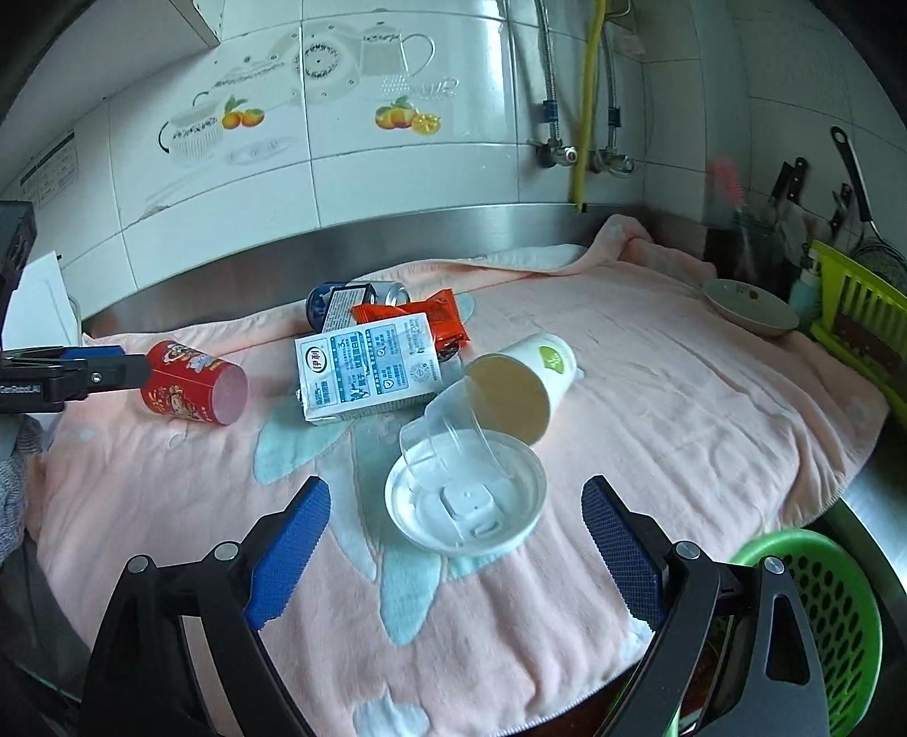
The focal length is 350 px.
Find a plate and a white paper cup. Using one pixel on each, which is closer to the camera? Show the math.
Plate: at (741, 303), depth ≈ 41.5 cm
White paper cup: at (524, 380), depth ≈ 20.4 cm
Depths: 20.4 < 41.5
Closer to the camera: white paper cup
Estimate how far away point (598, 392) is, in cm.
28.4
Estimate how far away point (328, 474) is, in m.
0.229
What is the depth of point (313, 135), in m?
0.366
